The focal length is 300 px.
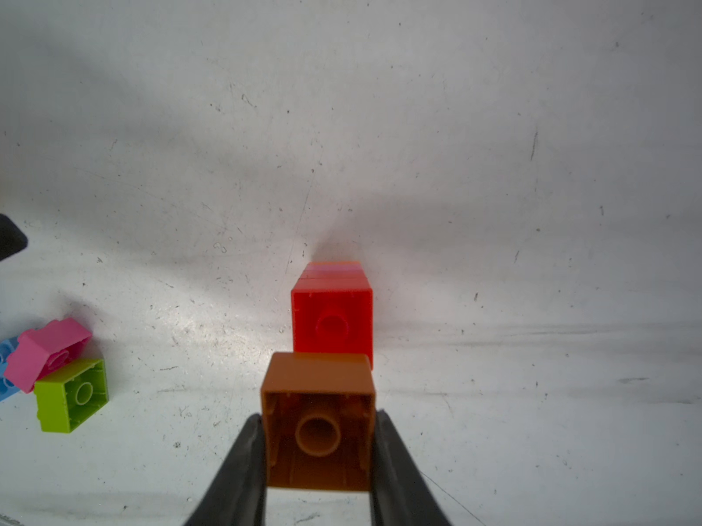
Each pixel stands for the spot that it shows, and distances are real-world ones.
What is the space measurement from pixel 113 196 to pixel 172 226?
0.136 ft

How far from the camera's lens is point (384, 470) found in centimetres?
7.4

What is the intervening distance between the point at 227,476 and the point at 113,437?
0.20m

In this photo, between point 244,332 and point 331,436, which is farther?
point 244,332

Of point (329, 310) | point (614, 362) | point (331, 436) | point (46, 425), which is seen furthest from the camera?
point (614, 362)

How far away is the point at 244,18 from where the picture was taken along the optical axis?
163mm

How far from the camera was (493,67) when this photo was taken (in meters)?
0.17

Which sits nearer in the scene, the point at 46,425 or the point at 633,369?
the point at 46,425

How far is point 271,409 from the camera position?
83mm

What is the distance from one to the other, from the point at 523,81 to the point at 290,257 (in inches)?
6.38

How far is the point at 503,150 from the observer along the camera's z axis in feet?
0.59

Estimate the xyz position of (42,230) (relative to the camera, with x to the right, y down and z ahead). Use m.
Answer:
(-0.202, -0.020, 0.170)

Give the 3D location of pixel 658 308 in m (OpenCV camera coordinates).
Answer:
(0.181, 0.025, 0.198)

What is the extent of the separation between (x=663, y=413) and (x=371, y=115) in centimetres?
24.9

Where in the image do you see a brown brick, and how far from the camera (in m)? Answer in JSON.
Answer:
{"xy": [318, 424], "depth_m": 0.088}

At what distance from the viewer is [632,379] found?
0.669ft

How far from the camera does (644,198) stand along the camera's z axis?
0.19 metres

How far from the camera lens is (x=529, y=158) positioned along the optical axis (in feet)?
0.60
